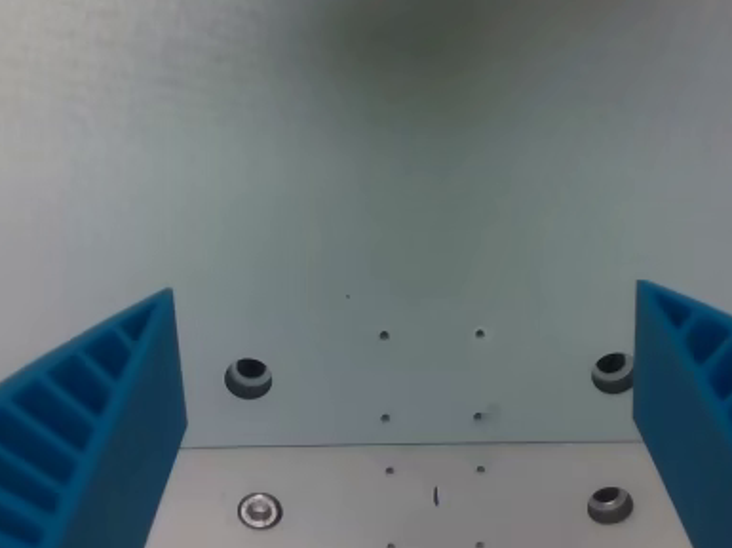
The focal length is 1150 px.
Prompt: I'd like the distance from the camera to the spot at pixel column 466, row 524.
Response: ~18.7 inches.

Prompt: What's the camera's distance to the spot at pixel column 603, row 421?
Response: ~18.0 inches.

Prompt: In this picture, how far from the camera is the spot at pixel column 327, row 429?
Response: ~18.1 inches.

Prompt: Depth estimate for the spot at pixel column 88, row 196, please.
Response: ~16.5 inches.

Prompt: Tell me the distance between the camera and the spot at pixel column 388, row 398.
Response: ~17.9 inches.

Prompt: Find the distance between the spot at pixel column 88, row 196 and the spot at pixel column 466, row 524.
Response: ~7.9 inches.

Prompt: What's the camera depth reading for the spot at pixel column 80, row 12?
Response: ~15.3 inches.

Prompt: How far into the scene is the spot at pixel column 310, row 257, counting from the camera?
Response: ~16.9 inches.

